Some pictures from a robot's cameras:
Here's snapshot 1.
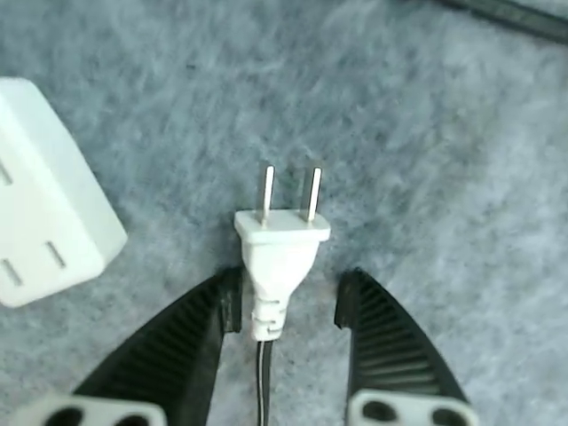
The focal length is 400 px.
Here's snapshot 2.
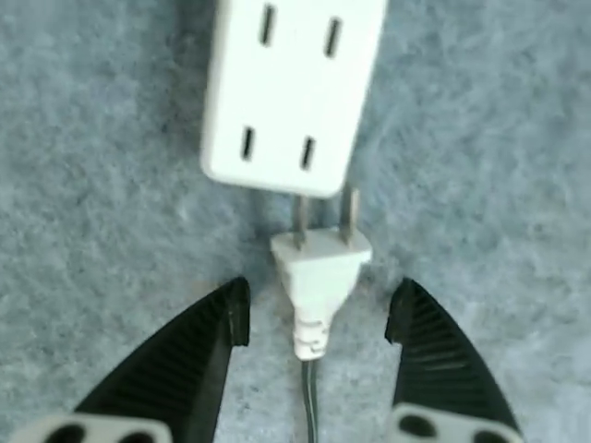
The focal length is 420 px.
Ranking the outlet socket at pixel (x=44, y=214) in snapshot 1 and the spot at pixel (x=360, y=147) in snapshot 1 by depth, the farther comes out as the spot at pixel (x=360, y=147) in snapshot 1.
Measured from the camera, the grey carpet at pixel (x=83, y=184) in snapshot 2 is 12 centimetres away.
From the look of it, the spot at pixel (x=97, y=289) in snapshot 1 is 13 centimetres from the camera.
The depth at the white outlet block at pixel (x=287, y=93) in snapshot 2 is 9 centimetres.
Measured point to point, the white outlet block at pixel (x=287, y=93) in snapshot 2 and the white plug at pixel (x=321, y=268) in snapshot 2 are 5 centimetres apart.
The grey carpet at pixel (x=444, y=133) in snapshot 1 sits 13 centimetres from the camera.
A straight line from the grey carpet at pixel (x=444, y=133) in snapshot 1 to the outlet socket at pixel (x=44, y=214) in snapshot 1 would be 12 centimetres long.
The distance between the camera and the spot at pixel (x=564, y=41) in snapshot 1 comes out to 12 centimetres.
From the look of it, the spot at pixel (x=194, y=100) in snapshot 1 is 12 centimetres from the camera.
